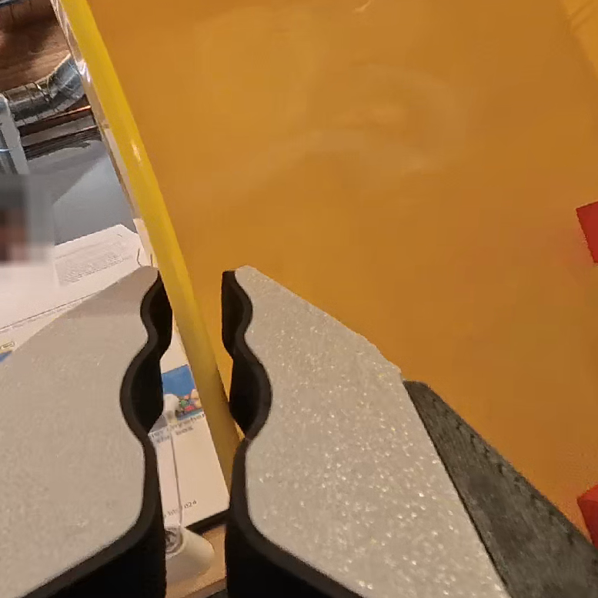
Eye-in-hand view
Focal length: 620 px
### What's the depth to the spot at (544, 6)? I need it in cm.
around 25.0 centimetres

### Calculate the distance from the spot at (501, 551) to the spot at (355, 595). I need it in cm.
around 1.8 centimetres

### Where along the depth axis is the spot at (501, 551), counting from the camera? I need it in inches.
around 2.9 inches

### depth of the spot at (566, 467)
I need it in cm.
around 21.1 centimetres

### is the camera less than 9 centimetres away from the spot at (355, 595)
yes

